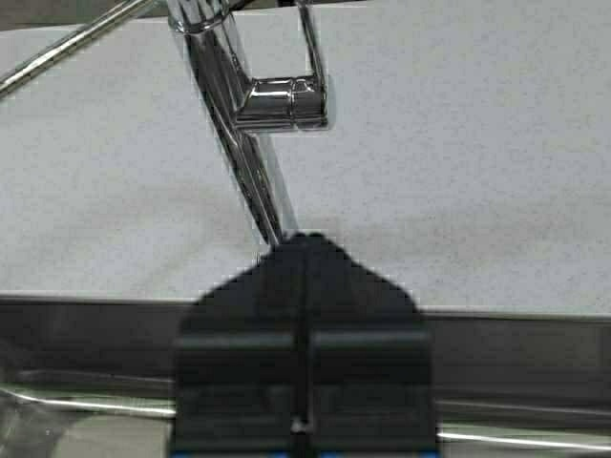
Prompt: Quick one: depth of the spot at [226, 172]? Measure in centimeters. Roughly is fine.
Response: 62 centimeters

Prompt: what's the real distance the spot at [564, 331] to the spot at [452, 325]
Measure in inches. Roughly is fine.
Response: 3 inches

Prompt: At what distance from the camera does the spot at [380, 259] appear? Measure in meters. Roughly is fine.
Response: 0.52 meters

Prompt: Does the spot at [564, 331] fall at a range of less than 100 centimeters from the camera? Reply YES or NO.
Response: YES

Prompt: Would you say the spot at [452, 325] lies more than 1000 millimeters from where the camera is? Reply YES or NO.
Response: NO

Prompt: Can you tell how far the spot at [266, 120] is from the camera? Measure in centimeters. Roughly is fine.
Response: 39 centimeters

